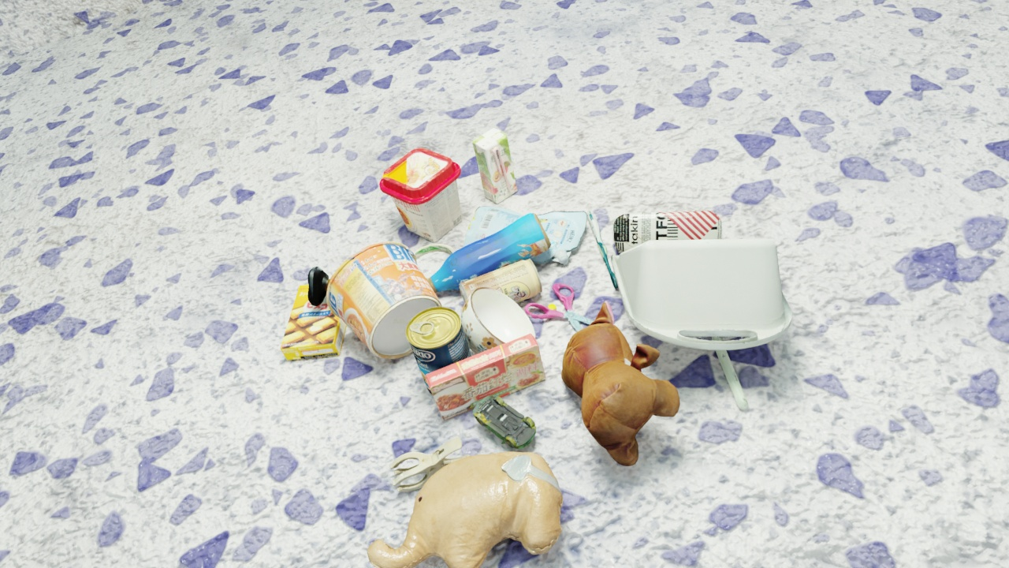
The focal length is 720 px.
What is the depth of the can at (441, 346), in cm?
98.9
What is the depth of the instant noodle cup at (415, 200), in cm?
124.0
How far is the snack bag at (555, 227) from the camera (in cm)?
119.3
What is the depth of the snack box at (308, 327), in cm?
114.2
